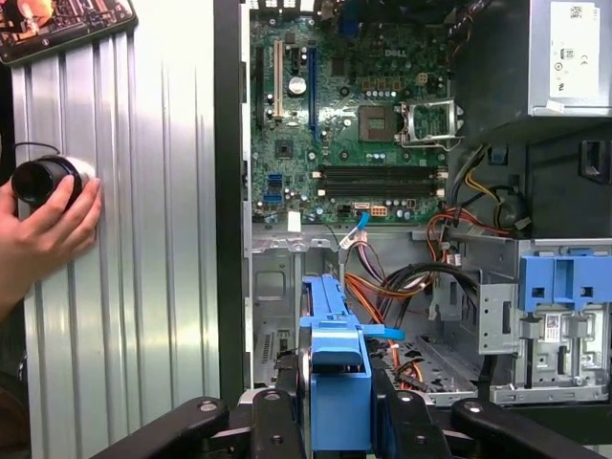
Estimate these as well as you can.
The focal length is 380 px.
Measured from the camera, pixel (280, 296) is 47.0 cm away.
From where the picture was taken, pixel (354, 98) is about 44.9 cm away.
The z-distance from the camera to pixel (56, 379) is 45.7 cm.
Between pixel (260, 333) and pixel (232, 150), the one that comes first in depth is pixel (232, 150).
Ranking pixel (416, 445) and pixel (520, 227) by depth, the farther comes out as pixel (520, 227).
